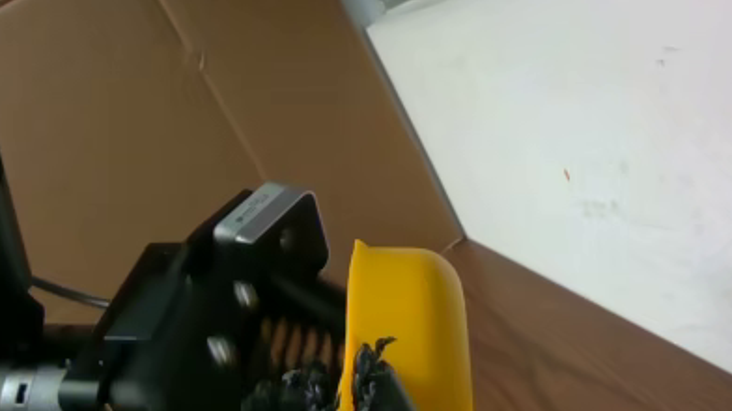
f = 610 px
Operator: What is the distance between the camera and point (124, 223)?
A. 31.3 inches
B. 63.7 inches
C. 264.1 inches
D. 129.7 inches
Robot: A
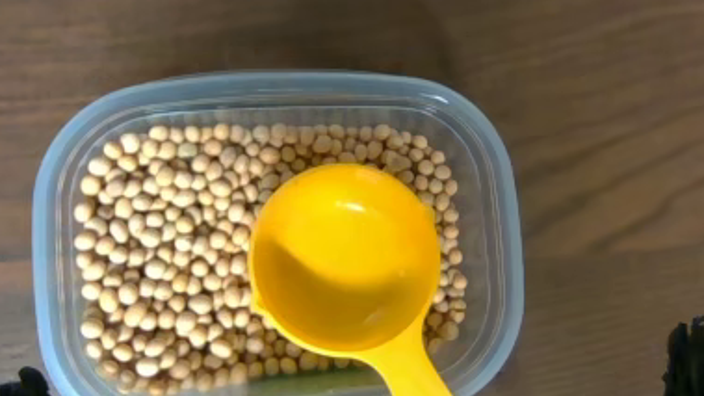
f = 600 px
Operator: What is the distance between the camera and point (303, 277)?
A. 26.9 inches
B. 14.8 inches
C. 8.2 inches
Robot: C
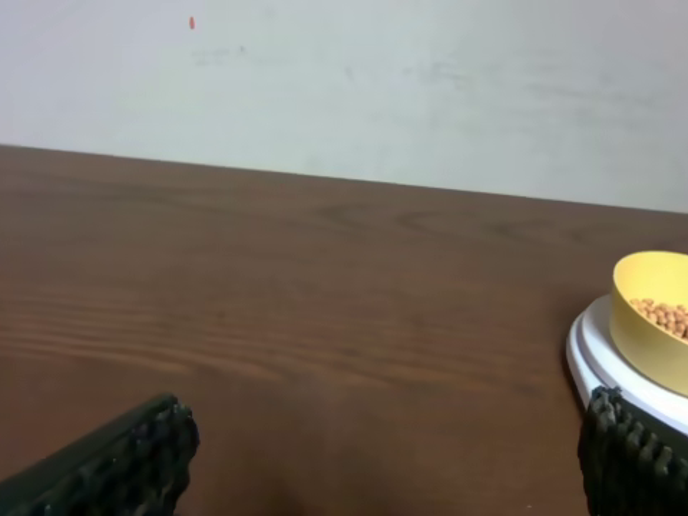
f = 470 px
Operator: What is the distance between the camera and point (621, 430)?
A. 6.3 inches
B. 12.9 inches
C. 3.0 inches
Robot: C
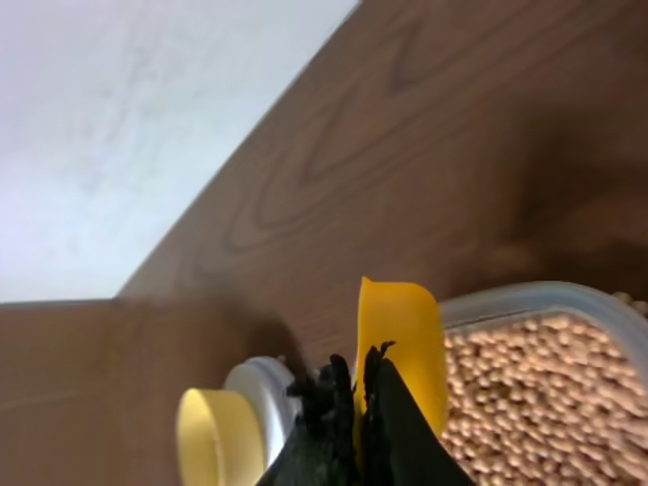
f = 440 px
Operator: What is the distance between the camera and point (546, 362)?
A. 2.2 inches
B. 4.0 inches
C. 7.4 inches
Robot: C
